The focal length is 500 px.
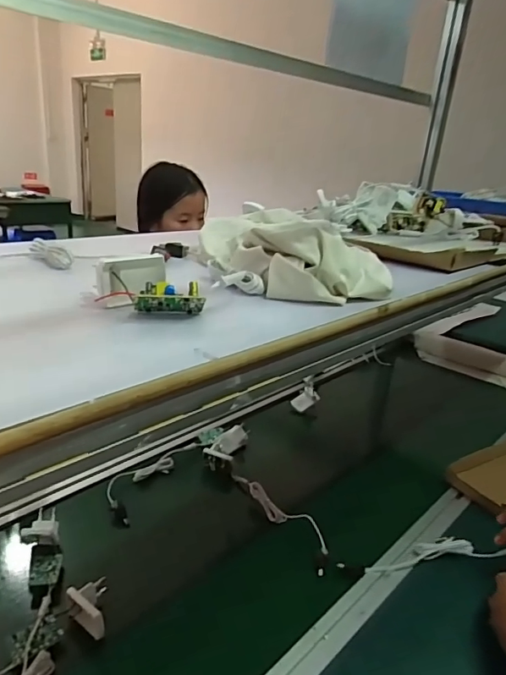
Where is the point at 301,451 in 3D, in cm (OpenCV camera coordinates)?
(18.7, 43.9, 190.2)

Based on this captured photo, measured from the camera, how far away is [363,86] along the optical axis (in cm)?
131.0

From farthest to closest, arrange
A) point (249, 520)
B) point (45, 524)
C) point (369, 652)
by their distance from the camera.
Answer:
1. point (249, 520)
2. point (45, 524)
3. point (369, 652)

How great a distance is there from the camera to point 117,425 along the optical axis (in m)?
0.282

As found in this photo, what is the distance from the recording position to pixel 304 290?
451 mm

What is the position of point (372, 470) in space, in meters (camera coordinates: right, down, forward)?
(0.414, 0.462, 1.712)

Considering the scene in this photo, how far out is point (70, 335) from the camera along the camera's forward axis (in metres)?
0.346

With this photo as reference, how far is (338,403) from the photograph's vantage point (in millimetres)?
1718

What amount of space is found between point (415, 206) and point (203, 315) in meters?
0.533

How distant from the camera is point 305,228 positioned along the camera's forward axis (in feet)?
1.588

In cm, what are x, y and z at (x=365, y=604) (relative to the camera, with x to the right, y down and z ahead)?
(13.8, 32.8, 60.2)

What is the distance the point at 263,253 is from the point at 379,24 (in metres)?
1.038

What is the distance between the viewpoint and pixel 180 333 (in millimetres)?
365

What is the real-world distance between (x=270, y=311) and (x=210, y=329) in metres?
0.072

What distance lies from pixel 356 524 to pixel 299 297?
1.553 metres

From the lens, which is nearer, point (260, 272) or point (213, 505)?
point (260, 272)

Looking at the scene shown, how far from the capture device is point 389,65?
121.3cm

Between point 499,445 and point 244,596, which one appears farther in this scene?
point 499,445

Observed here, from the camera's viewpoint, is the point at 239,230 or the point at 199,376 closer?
the point at 199,376

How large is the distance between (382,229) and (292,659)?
628 mm

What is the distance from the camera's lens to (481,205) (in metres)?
1.097

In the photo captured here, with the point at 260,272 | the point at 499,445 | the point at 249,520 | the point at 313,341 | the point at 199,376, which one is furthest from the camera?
the point at 499,445

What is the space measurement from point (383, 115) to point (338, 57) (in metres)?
0.260
